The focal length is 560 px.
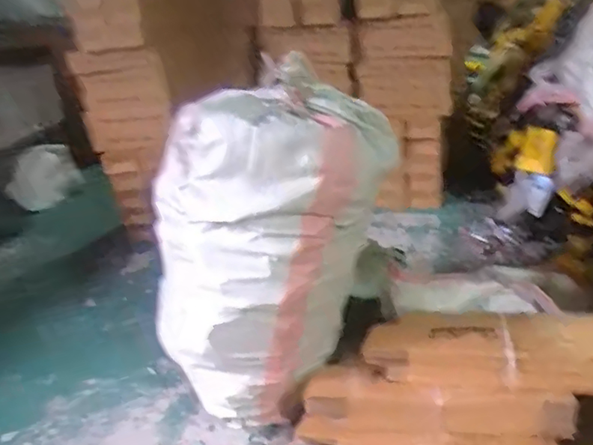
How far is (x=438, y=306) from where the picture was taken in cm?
123.1

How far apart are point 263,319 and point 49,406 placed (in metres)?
0.725

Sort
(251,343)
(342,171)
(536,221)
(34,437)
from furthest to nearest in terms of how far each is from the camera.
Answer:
(536,221) > (34,437) > (251,343) > (342,171)

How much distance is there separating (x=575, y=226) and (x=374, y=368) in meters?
1.057

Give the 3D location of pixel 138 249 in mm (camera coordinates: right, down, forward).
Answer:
(-586, 99, 2094)

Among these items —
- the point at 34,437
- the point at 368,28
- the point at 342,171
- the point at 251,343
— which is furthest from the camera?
the point at 368,28

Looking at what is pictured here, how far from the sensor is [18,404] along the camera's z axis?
147.6 cm

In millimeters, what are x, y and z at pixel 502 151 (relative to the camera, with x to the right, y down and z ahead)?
(826, -283, 2256)

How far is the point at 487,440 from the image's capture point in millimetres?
1031

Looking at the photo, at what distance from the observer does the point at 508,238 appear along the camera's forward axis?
6.242 ft

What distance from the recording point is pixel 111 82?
216.2 cm

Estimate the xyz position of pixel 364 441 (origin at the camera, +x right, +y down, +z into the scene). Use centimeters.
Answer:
(13.0, 42.0, 108.0)

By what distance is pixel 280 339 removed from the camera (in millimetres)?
1122

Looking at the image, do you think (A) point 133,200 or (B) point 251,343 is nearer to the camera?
(B) point 251,343

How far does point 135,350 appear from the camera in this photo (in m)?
1.598

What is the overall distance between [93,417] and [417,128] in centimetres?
145.9

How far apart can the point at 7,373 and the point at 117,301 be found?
401mm

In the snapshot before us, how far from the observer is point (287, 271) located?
3.410 ft

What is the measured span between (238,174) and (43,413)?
2.846 feet

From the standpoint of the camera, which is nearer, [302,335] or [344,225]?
[344,225]

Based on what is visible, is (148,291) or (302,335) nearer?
(302,335)

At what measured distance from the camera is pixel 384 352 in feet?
3.695

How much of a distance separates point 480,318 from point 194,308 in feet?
1.920
